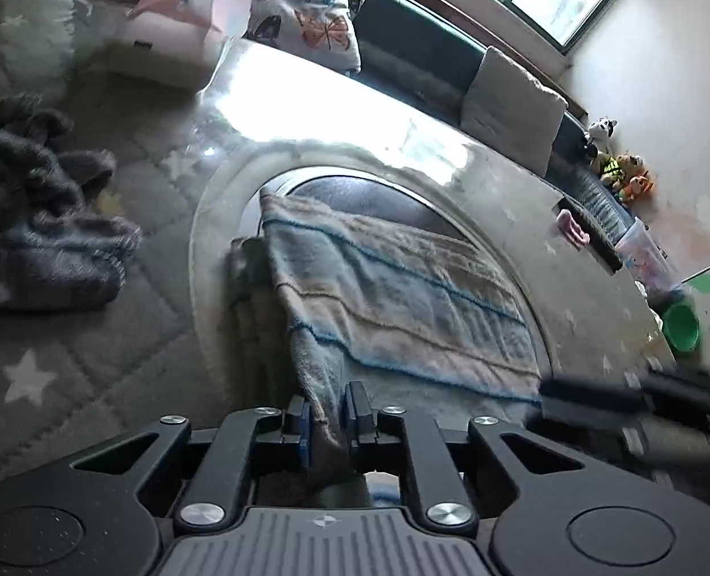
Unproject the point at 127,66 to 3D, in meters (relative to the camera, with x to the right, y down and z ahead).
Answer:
(-0.177, -0.177, 0.266)

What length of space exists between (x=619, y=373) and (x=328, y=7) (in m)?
1.464

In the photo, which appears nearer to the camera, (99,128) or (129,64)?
(99,128)

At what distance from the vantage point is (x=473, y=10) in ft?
7.181

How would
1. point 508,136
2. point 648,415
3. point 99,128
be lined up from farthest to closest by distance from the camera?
point 508,136 → point 99,128 → point 648,415

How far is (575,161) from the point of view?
2.243 m

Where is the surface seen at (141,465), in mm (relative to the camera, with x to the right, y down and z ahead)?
(-40, 34, 69)

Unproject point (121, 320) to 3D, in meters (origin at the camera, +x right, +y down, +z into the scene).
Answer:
(-0.103, 0.014, 0.167)

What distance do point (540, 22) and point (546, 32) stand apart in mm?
86

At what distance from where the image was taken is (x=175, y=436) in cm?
8.1

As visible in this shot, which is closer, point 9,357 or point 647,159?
point 9,357

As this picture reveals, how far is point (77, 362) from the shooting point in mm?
144

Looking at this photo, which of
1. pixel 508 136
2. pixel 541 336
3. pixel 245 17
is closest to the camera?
pixel 245 17

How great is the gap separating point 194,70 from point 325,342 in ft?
0.843

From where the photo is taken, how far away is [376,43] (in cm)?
164.8

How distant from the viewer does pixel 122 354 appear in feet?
0.519

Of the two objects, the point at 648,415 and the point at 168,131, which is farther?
the point at 168,131

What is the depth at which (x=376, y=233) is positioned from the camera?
24.3 centimetres

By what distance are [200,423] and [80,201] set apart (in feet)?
0.409

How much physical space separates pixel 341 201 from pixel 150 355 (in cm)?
19.5

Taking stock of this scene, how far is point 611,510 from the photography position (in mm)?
56

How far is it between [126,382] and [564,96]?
3.056 metres

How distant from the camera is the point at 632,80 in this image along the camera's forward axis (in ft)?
6.893
